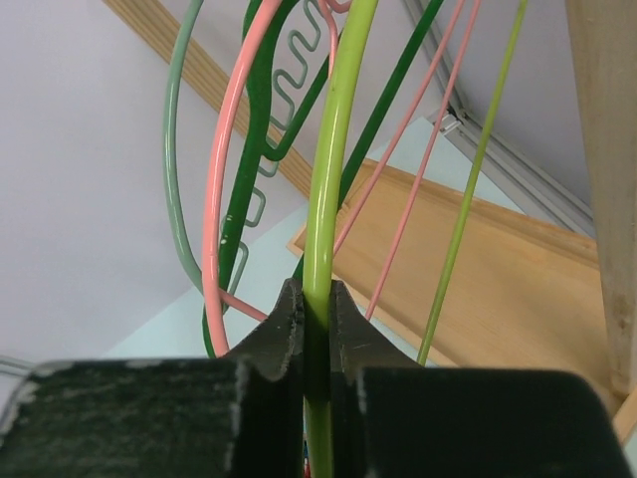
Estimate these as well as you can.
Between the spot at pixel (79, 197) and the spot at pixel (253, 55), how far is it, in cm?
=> roughly 66.8 centimetres
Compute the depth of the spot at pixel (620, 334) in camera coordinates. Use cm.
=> roughly 25.5 centimetres
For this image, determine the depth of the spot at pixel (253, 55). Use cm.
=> roughly 19.2 centimetres
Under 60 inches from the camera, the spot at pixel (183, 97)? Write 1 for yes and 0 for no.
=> 1
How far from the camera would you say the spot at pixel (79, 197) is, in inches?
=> roughly 28.1 inches
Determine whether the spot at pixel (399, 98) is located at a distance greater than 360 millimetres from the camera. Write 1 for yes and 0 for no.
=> 1
